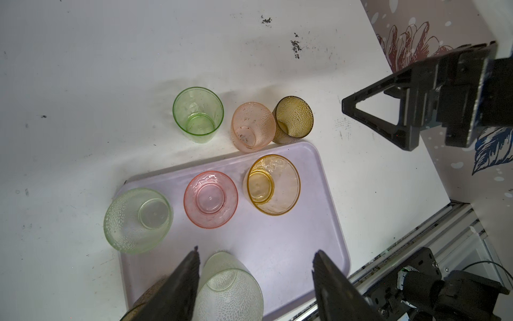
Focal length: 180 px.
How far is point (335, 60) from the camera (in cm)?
46.8
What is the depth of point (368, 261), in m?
0.386
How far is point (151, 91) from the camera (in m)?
0.334
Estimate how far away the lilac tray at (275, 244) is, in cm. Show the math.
True size ≈ 38.7 cm
Edges: (121, 269), (337, 217)
Apparent size = √((337 − 121)² + (269 − 217)²) = 222 px
Depth = focal length × true size ÷ apparent size = 180 × 38.7 ÷ 222 = 31.4 cm
